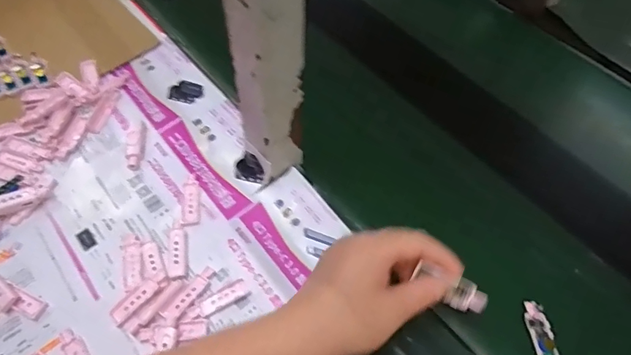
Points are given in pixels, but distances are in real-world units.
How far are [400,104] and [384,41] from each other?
77 mm

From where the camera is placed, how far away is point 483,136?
0.564 metres

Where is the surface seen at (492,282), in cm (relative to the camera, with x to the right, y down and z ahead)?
(19.0, 11.2, 48.7)

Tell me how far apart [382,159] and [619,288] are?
0.272m

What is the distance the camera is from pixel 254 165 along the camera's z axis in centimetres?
44.3

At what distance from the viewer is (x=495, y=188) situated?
0.506 m

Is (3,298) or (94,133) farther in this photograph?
(94,133)

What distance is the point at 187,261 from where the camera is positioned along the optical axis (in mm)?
403

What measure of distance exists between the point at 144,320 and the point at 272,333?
14.1 cm

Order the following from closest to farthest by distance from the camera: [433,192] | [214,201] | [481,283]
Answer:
[214,201] → [481,283] → [433,192]

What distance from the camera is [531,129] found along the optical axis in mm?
543

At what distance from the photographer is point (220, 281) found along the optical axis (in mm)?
396

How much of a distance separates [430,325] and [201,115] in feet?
1.024

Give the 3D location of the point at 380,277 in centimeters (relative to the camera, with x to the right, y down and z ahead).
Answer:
(4.2, 6.5, 29.6)

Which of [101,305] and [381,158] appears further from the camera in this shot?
[381,158]

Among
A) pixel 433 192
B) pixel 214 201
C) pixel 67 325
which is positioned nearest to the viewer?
pixel 67 325

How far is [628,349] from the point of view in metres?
0.401

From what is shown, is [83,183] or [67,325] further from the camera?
[83,183]

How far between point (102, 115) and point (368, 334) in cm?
36.9

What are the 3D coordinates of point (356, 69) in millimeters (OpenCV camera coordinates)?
(49, -128, 541)

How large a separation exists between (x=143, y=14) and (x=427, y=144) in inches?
15.95

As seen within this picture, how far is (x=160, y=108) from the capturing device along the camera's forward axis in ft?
1.644

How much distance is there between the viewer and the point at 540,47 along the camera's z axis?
0.652 meters
